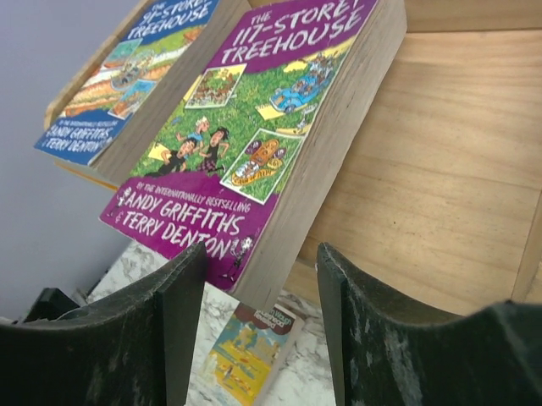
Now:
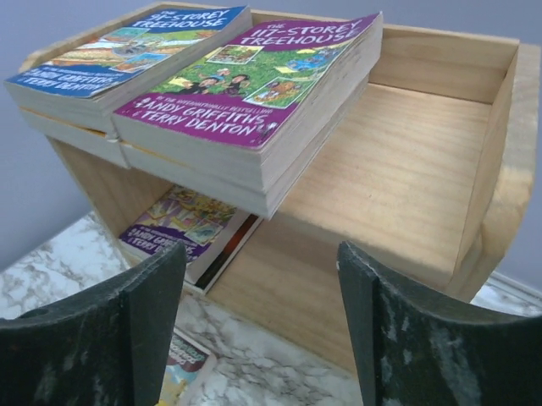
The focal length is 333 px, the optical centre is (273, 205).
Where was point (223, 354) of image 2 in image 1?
[310, 314]
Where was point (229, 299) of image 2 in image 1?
[294, 283]
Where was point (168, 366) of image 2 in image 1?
[261, 330]
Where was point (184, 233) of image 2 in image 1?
hidden
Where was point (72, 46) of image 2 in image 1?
[78, 86]
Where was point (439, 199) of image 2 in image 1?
[487, 217]
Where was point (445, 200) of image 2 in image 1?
[495, 219]
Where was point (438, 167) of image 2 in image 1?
[490, 162]
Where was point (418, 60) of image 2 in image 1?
out of view
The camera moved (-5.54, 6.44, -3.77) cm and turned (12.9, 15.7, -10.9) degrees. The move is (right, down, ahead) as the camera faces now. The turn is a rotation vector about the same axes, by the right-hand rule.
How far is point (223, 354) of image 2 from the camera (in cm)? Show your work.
Match in image 1: (310, 314)
Lens distortion: small
Without the rotation = (310, 314) rotated by (-12.9, -15.7, 10.9) degrees = (185, 405)
Disparity in y = 405 - 354 = 51 px
Pixels from centre = 405 - 205 = 200 px
Depth = (focal length * move down - pixels from centre * move ahead) / disparity = (333 * 6.44 - 200 * (-3.77)) / 51 = (2144.52 - (-754)) / 51 = 2898.52 / 51 = 56.8 cm
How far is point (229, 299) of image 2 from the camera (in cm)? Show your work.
Match in image 1: (294, 283)
Lens distortion: small
Without the rotation = (294, 283) rotated by (-12.9, -15.7, 10.9) degrees = (175, 365)
Disparity in y = 365 - 299 = 66 px
Pixels from centre = 365 - 205 = 160 px
Depth = (focal length * move down - pixels from centre * move ahead) / disparity = (333 * 6.44 - 160 * (-3.77)) / 66 = (2144.52 - (-603.2)) / 66 = 2747.72 / 66 = 41.6 cm
